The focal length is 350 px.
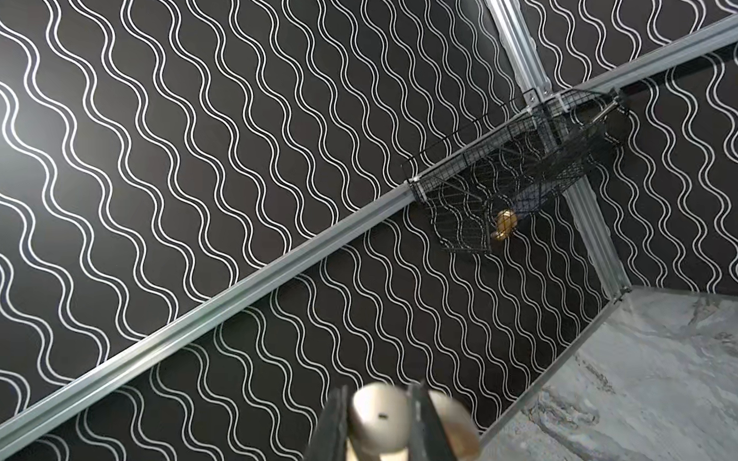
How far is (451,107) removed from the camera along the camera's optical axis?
25.16 inches

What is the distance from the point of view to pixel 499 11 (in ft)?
2.20

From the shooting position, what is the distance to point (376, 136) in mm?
577

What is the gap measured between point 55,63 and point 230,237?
27.7 cm

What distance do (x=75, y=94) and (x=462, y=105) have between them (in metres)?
0.58

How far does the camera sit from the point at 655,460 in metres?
0.43

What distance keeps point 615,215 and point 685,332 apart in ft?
0.78

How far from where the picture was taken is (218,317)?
1.520ft

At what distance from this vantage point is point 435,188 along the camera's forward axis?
59.4 centimetres

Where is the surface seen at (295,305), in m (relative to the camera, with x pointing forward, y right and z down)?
(0.522, -0.108, 0.101)

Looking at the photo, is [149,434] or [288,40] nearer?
[149,434]

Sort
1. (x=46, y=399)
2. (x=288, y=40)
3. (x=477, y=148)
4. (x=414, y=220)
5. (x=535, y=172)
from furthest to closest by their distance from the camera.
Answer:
(x=535, y=172), (x=477, y=148), (x=414, y=220), (x=288, y=40), (x=46, y=399)

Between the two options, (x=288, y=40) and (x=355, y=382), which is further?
(x=355, y=382)

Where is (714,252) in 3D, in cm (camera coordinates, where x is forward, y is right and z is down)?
(59.0, 59.5, 3.4)

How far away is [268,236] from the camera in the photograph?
510 mm

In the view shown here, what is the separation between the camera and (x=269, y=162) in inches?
20.07

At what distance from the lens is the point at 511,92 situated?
70.1cm

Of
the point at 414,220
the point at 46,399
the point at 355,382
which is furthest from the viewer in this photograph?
the point at 414,220

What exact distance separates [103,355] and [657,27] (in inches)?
34.53

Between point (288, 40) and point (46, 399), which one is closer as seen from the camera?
point (46, 399)

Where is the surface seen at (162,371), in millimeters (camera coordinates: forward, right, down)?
(458, -259, 165)

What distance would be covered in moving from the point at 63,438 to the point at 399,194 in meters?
0.51

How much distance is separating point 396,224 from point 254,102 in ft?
0.92
